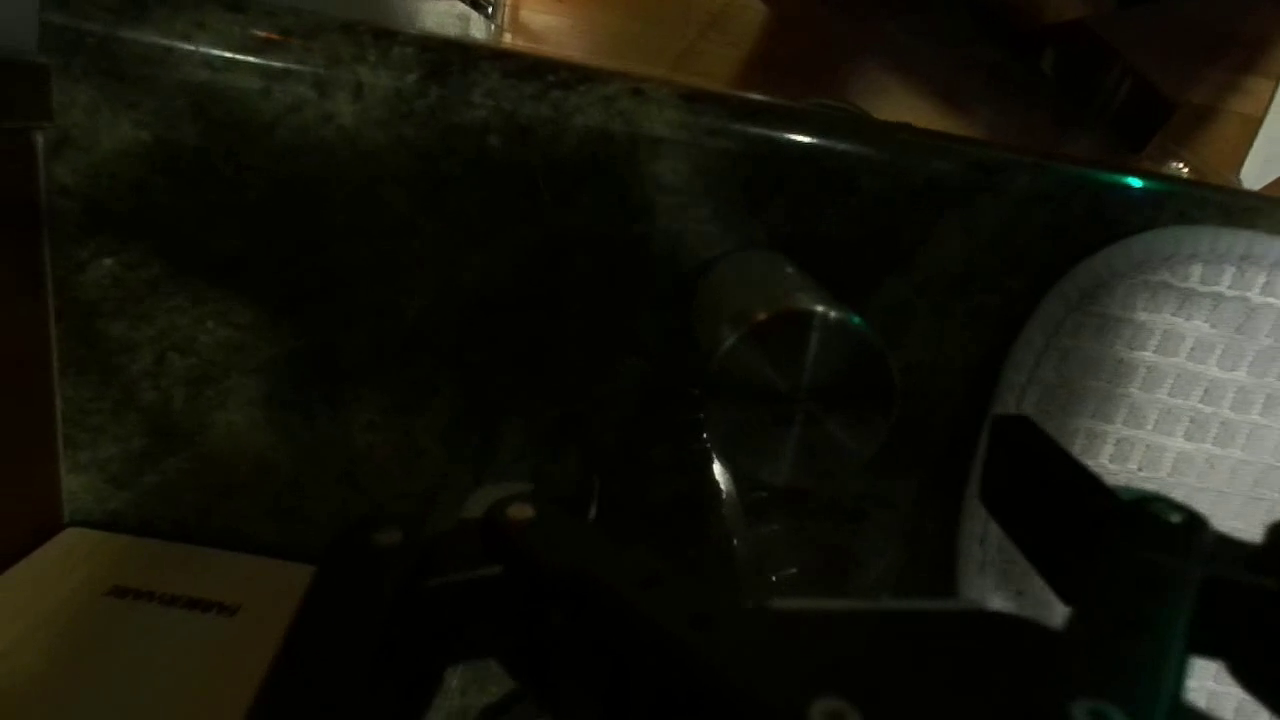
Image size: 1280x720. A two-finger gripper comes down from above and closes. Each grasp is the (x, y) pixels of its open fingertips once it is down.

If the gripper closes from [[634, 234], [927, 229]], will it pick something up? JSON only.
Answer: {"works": false, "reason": "slips"}

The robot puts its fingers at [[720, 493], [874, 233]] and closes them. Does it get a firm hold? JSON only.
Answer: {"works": true}

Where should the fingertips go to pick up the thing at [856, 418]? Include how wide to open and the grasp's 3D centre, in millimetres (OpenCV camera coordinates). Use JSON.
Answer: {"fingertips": [[664, 418], [898, 307]], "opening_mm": 73, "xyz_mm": [38, 1, 208]}

